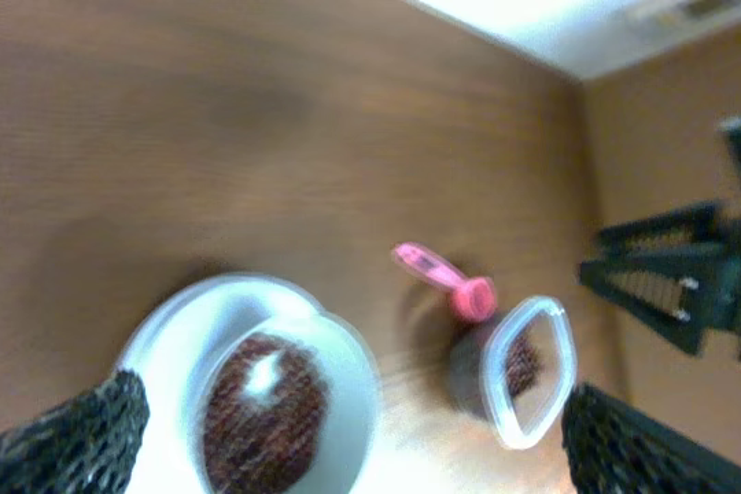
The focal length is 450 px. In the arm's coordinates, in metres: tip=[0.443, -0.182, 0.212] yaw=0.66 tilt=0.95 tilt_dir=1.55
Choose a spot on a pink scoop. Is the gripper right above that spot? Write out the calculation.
Pink scoop: at (474, 292)
Spot straight below the gripper: (105, 368)
Offset right in the image: about 0.366 m
Offset up in the image: about 0.078 m
Image right, in the arm's axes = (cos(yaw), sin(yaw)) = (cos(0.66), sin(0.66)) = (0.790, 0.613)
Image up, in the arm's axes = (-sin(yaw), cos(yaw)) = (-0.613, 0.790)
Move = offset right * image right + offset up * image up = 0.366 * (0.790, 0.613) + 0.078 * (-0.613, 0.790) = (0.241, 0.286) m
Target = tip + move = (0.443, -0.182) + (0.241, 0.286) = (0.684, 0.104) m
Distance to move = sqrt(0.241^2 + 0.286^2) = 0.374 m
Lined up (within 0.02 m)? 0.374 >= 0.02, so no
